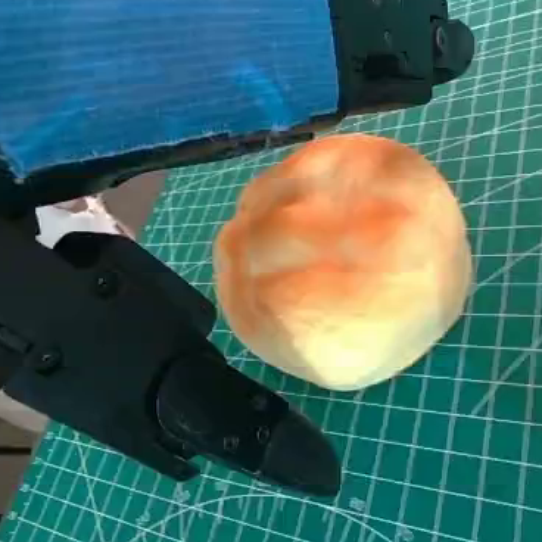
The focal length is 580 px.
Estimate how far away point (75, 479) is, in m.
0.207
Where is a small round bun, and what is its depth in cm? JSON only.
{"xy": [345, 251], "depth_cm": 14.5}
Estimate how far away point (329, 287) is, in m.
0.143
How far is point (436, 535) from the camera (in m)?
0.139
